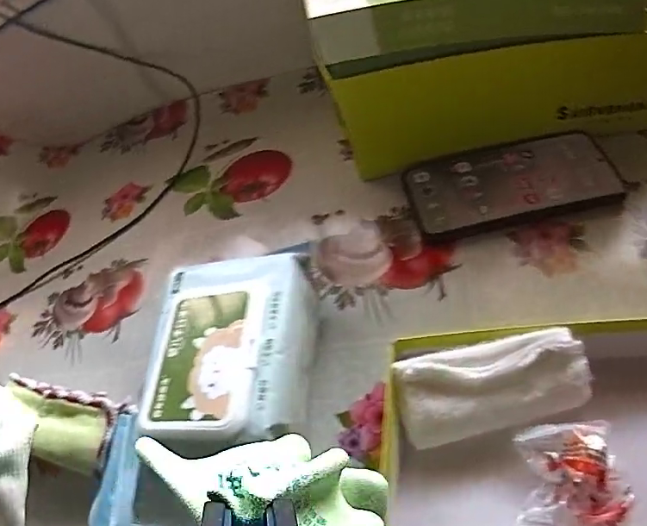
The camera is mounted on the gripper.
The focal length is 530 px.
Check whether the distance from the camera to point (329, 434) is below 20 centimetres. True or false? false
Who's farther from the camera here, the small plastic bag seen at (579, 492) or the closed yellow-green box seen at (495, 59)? It's the closed yellow-green box.
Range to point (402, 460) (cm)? Close to 27.3 centimetres.
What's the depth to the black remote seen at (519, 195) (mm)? Looks like 362 millimetres.
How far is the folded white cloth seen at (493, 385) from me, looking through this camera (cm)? Roughly 26.0 centimetres from the viewpoint.
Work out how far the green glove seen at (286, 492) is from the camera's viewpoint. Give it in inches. About 4.9 inches from the camera.
